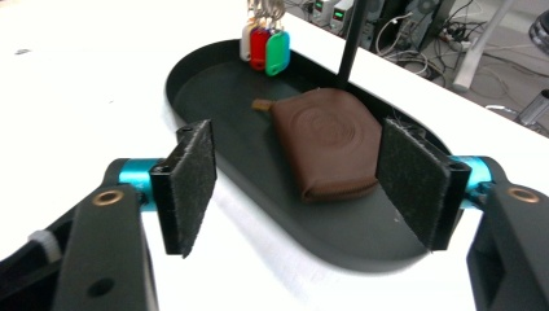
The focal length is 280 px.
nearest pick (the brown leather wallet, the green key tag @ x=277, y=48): The brown leather wallet
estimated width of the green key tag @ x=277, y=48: 2.5 cm
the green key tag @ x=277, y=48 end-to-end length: 4.3 cm
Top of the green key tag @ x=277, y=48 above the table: 5.9 cm
